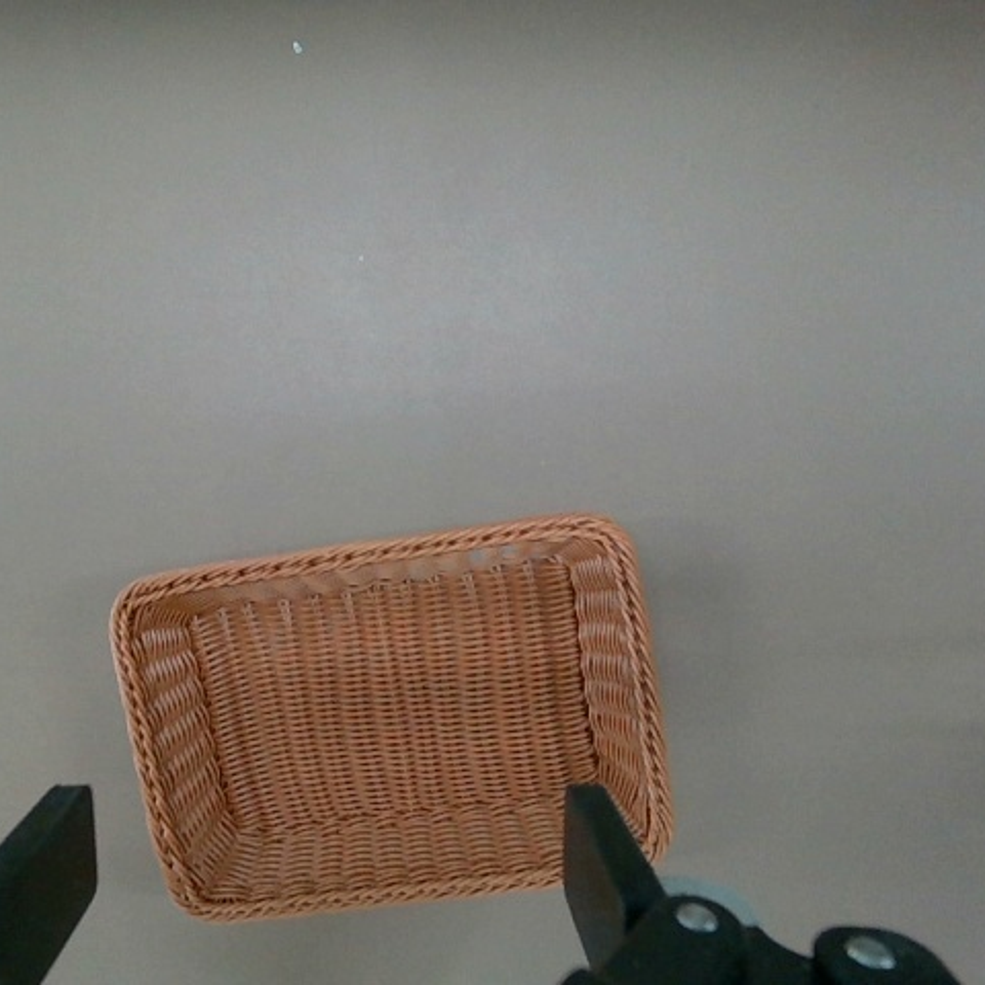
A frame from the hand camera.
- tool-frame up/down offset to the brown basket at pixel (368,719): down by 12.9 cm
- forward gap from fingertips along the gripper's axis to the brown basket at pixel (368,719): 39.7 cm
